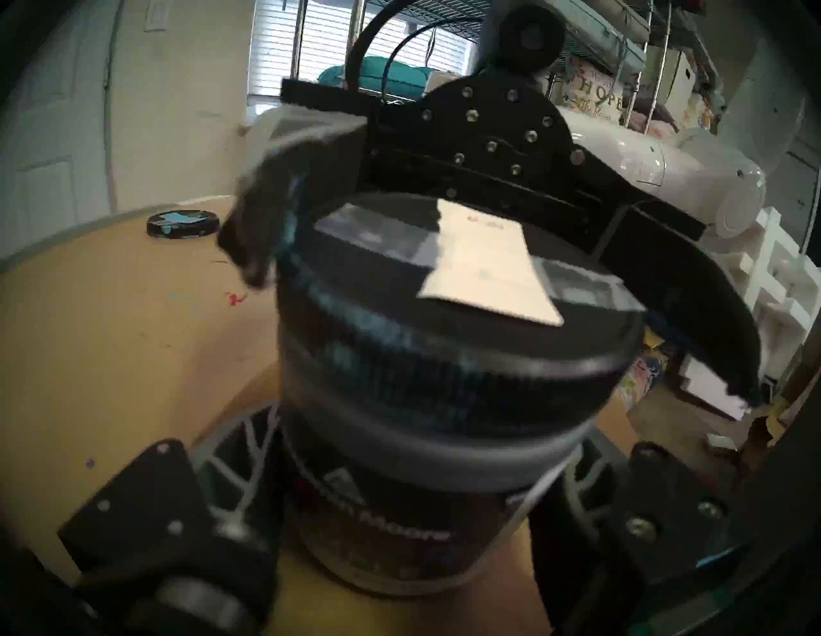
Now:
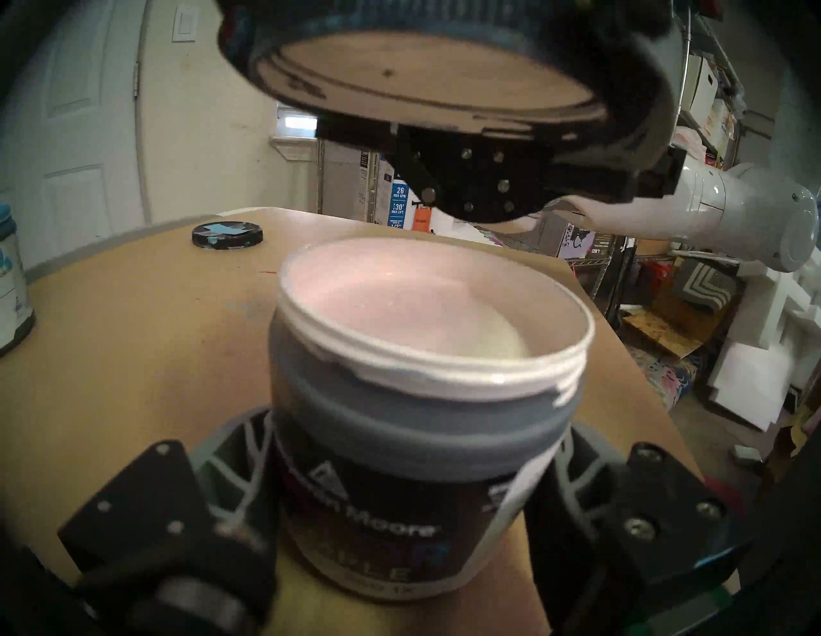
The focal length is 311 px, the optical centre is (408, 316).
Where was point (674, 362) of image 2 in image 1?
[645, 352]
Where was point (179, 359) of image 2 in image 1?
[119, 351]
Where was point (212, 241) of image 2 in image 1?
[166, 231]
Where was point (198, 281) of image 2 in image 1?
[147, 271]
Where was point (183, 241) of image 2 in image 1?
[138, 231]
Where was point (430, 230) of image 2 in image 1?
hidden
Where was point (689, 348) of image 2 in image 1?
[661, 338]
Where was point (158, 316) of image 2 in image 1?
[105, 308]
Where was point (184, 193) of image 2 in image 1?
[151, 183]
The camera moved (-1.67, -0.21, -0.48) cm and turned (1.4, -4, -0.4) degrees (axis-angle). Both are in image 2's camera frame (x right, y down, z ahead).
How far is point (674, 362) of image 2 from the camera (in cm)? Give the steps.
In image 1: (645, 352)
Lens distortion: too large to triangulate
Estimated depth: about 139.5 cm
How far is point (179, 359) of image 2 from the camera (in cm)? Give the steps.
In image 1: (119, 351)
Lens distortion: too large to triangulate
Estimated depth: about 14.4 cm
